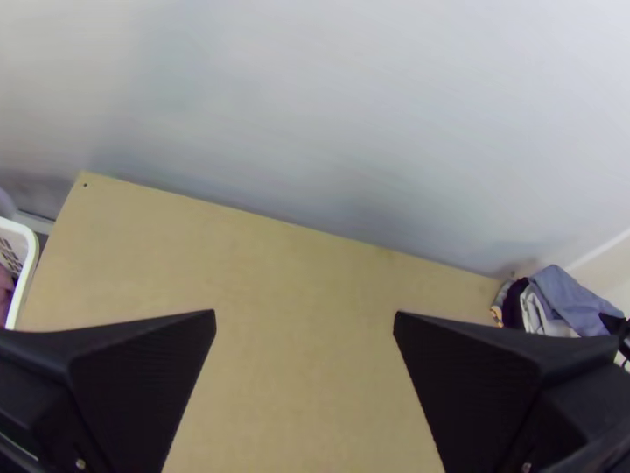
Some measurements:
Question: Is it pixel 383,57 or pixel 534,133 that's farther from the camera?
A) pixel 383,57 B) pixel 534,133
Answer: B

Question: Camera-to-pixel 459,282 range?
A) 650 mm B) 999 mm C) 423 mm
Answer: A

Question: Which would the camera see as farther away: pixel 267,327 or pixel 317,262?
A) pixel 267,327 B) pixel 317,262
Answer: B

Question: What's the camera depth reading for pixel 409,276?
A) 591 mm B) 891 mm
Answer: A

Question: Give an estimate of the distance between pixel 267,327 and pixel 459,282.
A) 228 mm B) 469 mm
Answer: B

